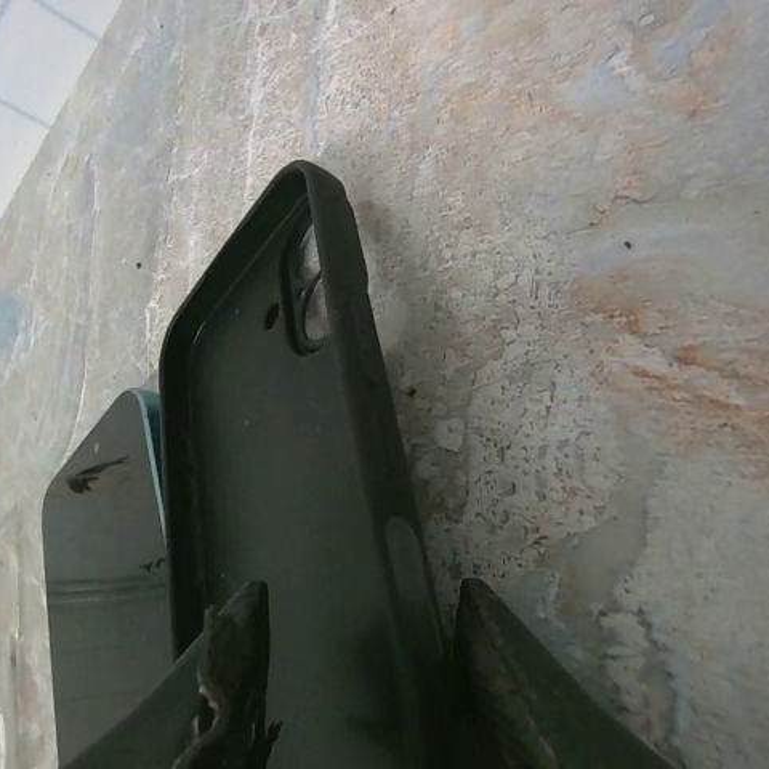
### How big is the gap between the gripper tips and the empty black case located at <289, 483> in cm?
Around 3.6 centimeters.

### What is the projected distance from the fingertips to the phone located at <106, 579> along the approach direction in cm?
Around 5.6 centimeters.

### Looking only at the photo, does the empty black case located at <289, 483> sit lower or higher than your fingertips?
Higher.

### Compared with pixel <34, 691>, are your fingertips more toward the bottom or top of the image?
Top.

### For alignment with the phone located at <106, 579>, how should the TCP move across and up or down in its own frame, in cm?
6.8 centimeters left, then 4.6 centimeters down.

